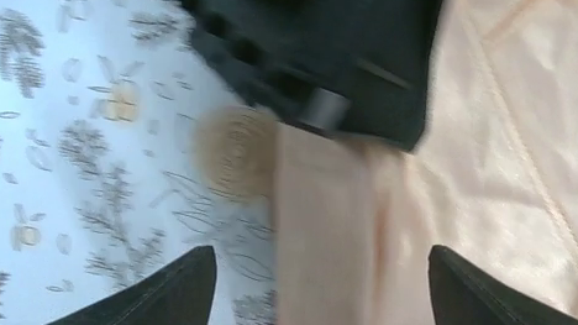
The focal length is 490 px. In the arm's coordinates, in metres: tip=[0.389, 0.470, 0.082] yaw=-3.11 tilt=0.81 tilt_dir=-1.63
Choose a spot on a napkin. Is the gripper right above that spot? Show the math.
Napkin: at (546, 129)
Going straight down, the gripper lands at: (310, 231)
Error right in the image ≈ 0.105 m
Error up in the image ≈ 0.044 m
Image right, in the arm's axes = (cos(yaw), sin(yaw)) = (cos(-3.11), sin(-3.11)) = (-1.000, -0.032)
Image up, in the arm's axes = (-sin(yaw), cos(yaw)) = (0.032, -1.000)
Move = error right × image right + error up × image up = 0.105 × (-1.000, -0.032) + 0.044 × (0.032, -1.000) = (-0.104, -0.047) m
Target = tip + move = (0.389, 0.470) + (-0.104, -0.047) = (0.285, 0.423) m
Length of the move = √((-0.104)² + (-0.047)²) = 0.114 m
Lined up (within 0.02 m)? 0.114 ≥ 0.02, so no
